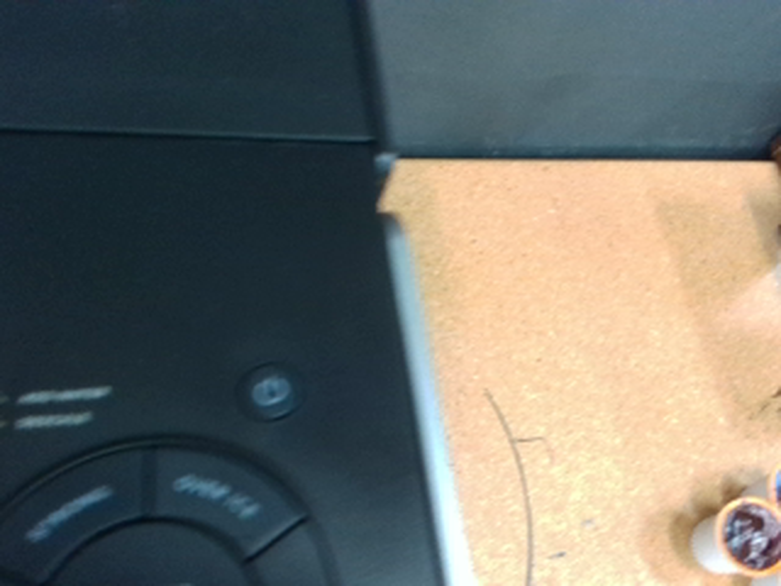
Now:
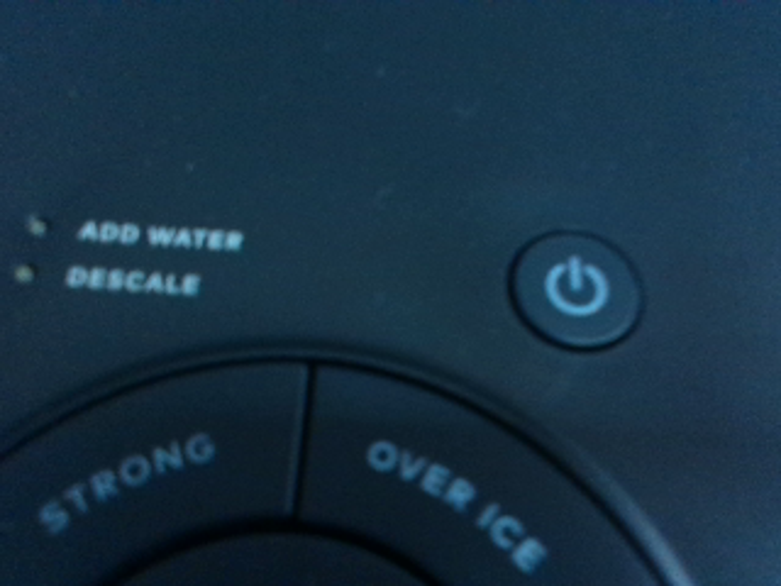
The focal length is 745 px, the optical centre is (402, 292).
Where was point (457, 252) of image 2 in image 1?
[214, 382]
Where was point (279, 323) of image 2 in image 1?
[130, 429]
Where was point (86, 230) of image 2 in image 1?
[24, 397]
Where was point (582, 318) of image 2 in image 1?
[274, 405]
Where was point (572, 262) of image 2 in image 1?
[268, 379]
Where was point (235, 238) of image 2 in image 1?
[102, 390]
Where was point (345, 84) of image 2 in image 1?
[150, 300]
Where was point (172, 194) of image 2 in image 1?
[66, 372]
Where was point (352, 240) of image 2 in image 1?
[162, 383]
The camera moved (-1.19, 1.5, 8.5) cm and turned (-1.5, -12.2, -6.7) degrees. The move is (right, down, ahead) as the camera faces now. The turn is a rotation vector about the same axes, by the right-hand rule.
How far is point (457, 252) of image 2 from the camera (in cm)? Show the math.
In image 1: (214, 382)
Lens distortion: small
Corrected for the turn = (214, 382) rotated by (1.5, 12.2, 6.7) degrees = (369, 347)
Disparity in y = 347 − 252 = 95 px
Pixels from centre = 347 − 292 = 55 px
Depth = (focal length × move down − pixels from centre × move ahead) ÷ disparity = (745 × 1.5 − 55 × 8.5) ÷ 95 = (1117.5 − 467.5) ÷ 95 = 650 ÷ 95 = 6.8 cm
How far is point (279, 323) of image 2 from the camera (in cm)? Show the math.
In image 1: (130, 429)
Lens distortion: small
Corrected for the turn = (130, 429) rotated by (1.5, 12.2, 6.7) degrees = (288, 380)
Disparity in y = 380 − 323 = 57 px
Pixels from centre = 380 − 292 = 88 px
Depth = (focal length × move down − pixels from centre × move ahead) ÷ disparity = (745 × 1.5 − 88 × 8.5) ÷ 57 = (1117.5 − 748) ÷ 57 = 369.5 ÷ 57 = 6.5 cm
